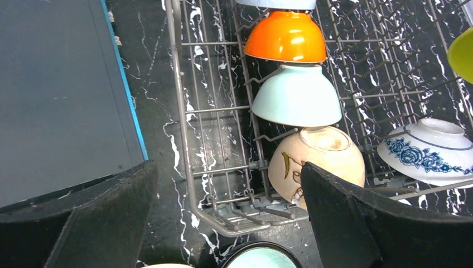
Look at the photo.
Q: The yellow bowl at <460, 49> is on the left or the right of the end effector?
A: Easy: right.
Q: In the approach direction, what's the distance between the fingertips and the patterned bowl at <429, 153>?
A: Around 0.090 meters forward.
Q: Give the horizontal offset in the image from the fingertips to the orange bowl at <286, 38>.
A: About 0.071 meters to the right, I think.
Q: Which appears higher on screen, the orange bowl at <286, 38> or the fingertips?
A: The orange bowl at <286, 38> is higher in the image.
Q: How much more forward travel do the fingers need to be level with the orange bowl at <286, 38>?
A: Roughly 0.206 meters.
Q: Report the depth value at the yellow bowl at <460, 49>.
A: The yellow bowl at <460, 49> sits about 0.253 meters away.
